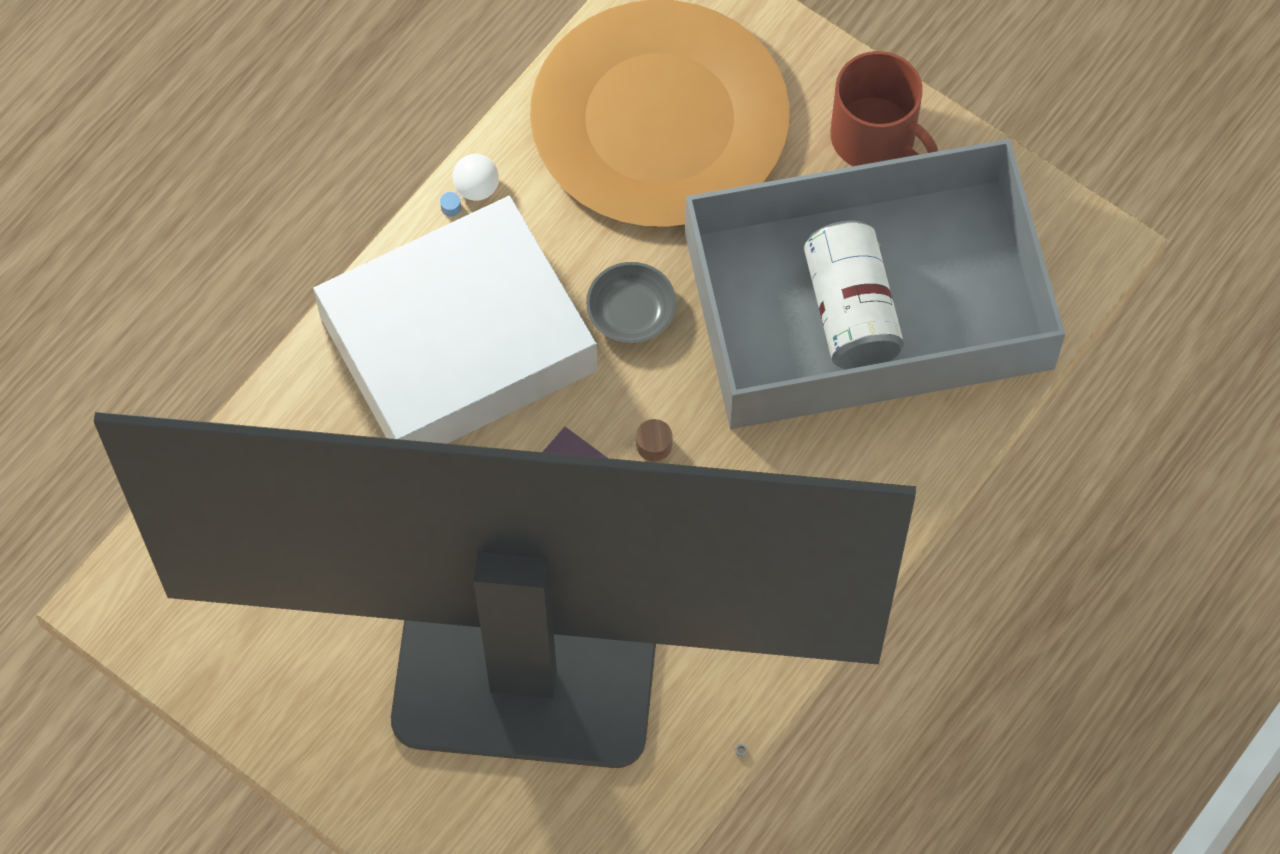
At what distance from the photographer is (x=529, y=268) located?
2682 millimetres

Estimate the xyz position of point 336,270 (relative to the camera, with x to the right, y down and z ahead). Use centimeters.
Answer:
(-37.3, -19.2, 367.7)

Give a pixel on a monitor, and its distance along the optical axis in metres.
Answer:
(515, 567), 2.331 metres

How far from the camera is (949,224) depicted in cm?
276.2

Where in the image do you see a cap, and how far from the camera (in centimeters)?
(450, 204), 275.8 centimeters

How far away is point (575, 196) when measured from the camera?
2.760 metres

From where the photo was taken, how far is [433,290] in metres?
2.674

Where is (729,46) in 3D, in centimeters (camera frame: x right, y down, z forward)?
(8.5, -35.9, 282.8)

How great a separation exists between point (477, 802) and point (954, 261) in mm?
667

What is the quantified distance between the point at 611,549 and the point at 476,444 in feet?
1.307

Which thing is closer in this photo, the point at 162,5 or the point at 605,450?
the point at 605,450

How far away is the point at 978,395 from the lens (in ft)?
8.844

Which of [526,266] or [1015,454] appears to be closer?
[526,266]

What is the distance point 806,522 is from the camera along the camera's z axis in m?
2.217

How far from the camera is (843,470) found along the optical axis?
266.7 centimetres

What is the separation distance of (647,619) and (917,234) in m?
0.522

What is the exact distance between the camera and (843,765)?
3423 mm

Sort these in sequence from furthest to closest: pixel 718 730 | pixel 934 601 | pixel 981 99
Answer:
1. pixel 981 99
2. pixel 934 601
3. pixel 718 730

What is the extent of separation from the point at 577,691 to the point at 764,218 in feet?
1.596
